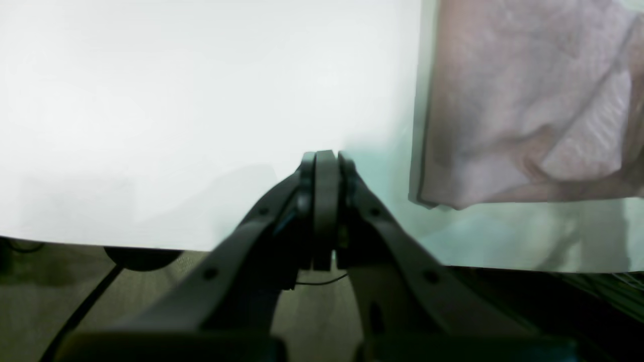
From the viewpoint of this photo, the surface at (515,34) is 195 millimetres away.
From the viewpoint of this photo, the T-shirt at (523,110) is 211 millimetres away.
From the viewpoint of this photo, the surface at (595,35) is 201 millimetres away.
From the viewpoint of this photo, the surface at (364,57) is 218 millimetres away.
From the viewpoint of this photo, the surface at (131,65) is 188 millimetres away.
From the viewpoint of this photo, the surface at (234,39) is 197 millimetres away.
